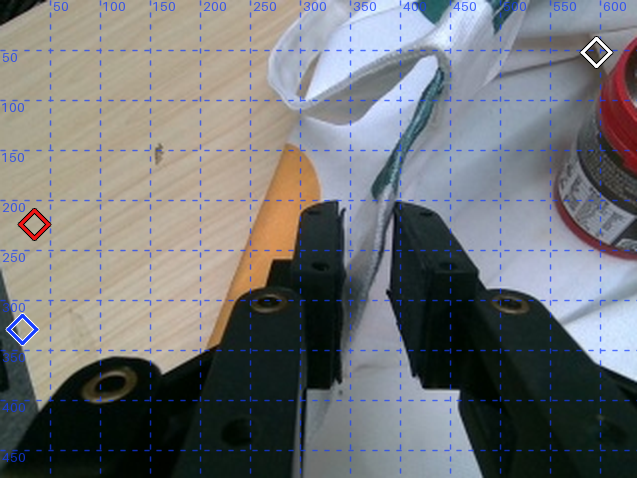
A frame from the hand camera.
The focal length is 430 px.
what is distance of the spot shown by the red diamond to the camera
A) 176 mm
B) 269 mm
B

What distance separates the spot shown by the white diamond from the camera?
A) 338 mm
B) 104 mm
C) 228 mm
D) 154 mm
C

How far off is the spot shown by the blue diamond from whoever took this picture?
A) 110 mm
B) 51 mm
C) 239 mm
C

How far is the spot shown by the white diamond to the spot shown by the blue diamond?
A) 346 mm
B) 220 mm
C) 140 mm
A

